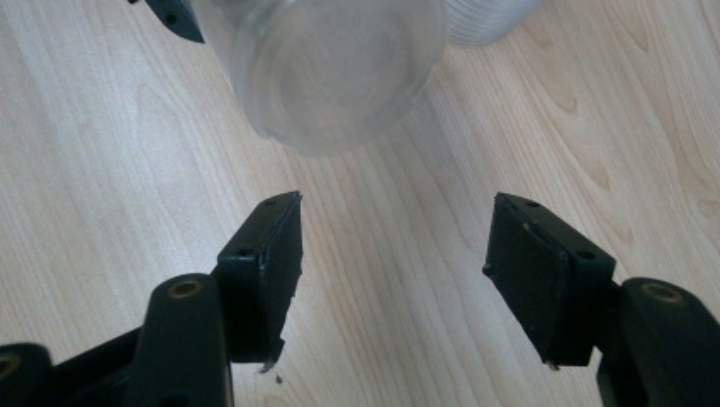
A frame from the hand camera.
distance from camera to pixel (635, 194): 22.1cm
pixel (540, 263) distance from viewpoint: 7.8cm
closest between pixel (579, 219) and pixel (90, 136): pixel (90, 136)
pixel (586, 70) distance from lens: 22.3cm
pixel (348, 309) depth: 19.6cm
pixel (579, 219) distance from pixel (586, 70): 9.1cm
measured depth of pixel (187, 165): 19.0cm
